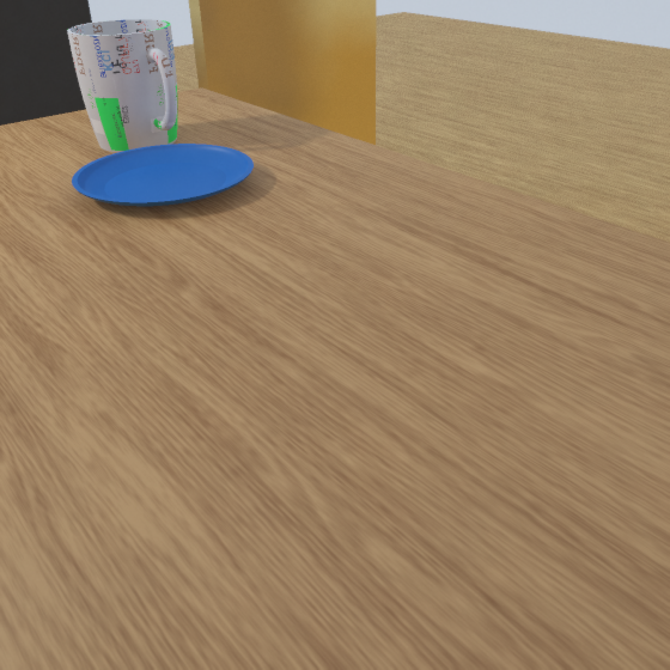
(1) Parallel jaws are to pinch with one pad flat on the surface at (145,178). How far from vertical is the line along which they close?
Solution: 0°.
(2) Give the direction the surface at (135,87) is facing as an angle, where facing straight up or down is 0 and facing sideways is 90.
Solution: 87°.
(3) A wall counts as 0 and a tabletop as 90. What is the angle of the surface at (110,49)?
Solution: 0°.
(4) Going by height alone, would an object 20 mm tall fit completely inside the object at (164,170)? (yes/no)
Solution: No.
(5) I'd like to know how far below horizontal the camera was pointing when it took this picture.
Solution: 31°.
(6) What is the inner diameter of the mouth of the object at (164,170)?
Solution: 133 mm.
